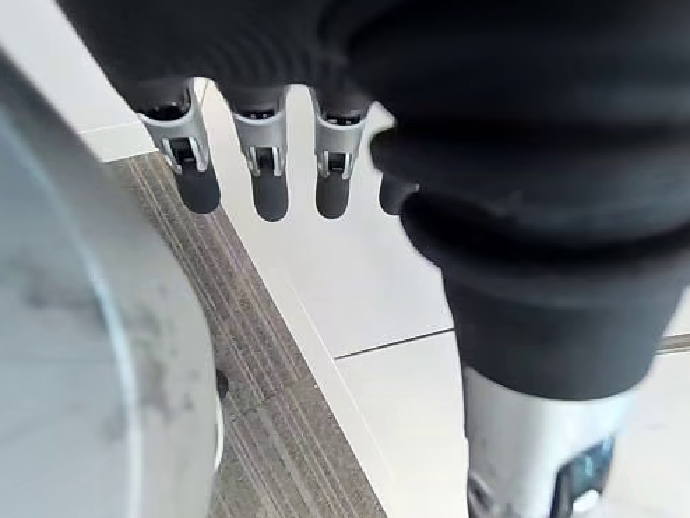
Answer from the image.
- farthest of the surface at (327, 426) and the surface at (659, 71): the surface at (327, 426)
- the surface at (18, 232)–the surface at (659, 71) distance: 110 millimetres
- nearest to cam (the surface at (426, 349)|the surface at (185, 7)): the surface at (185, 7)
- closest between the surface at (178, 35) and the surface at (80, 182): the surface at (178, 35)
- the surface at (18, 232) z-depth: 91 millimetres
